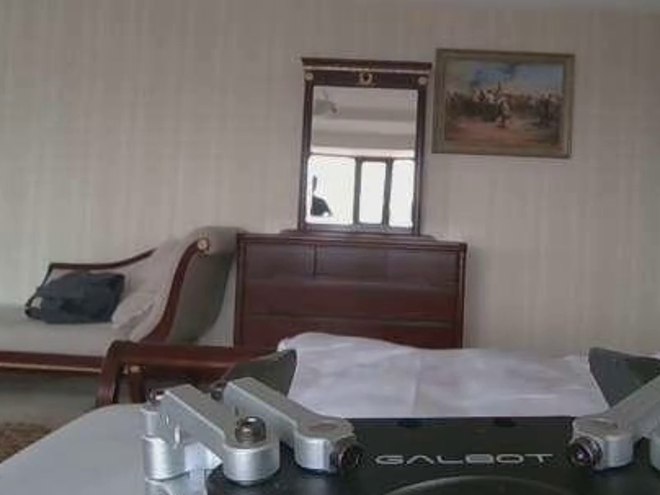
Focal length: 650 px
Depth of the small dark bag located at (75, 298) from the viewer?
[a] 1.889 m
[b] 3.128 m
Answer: b
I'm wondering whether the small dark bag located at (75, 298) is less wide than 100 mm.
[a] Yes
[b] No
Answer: b
